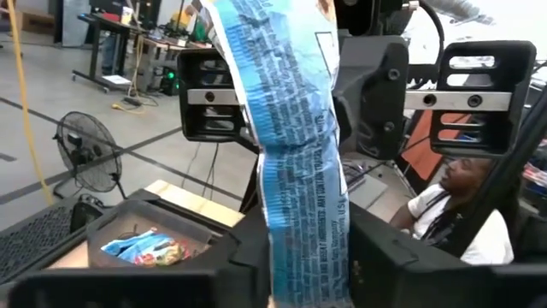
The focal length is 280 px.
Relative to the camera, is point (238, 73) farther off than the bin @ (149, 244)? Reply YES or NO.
NO
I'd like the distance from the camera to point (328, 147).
76 millimetres
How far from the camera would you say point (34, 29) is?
4797 millimetres
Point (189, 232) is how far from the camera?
597 millimetres
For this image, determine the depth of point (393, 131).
141 millimetres
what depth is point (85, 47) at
5028 millimetres
